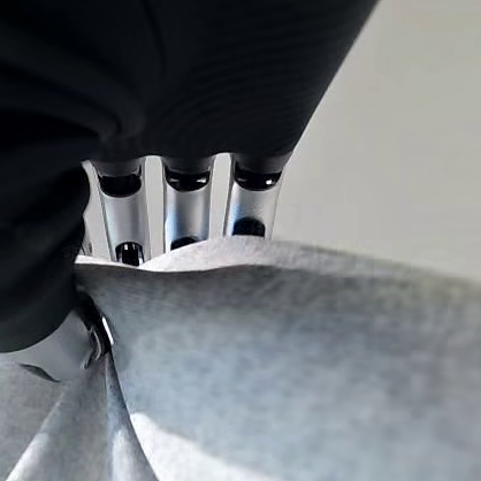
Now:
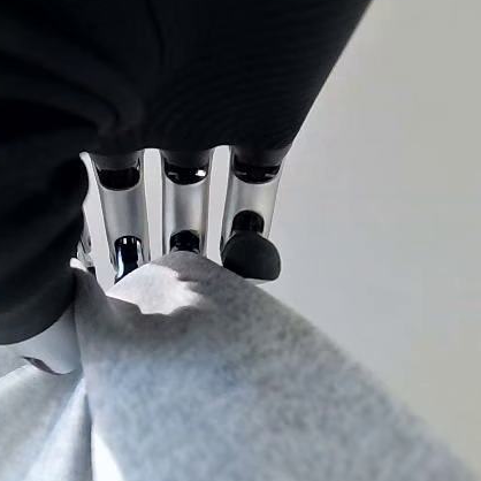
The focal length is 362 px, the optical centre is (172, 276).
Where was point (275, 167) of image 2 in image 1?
on the gripper
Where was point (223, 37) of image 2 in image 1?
on the gripper
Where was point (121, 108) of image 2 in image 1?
on the gripper
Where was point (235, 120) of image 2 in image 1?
on the gripper
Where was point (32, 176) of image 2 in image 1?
on the gripper
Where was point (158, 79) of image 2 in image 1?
on the gripper
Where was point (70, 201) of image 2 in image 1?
on the gripper
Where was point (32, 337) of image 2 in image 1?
on the gripper
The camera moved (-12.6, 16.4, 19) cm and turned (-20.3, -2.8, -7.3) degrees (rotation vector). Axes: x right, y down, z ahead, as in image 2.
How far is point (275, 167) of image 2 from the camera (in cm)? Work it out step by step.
Match in image 1: it moves with the camera, so can't triangulate
Estimated depth ≈ 12.1 cm
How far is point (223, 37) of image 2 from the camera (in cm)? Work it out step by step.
Match in image 1: it moves with the camera, so can't triangulate
Estimated depth ≈ 6.0 cm
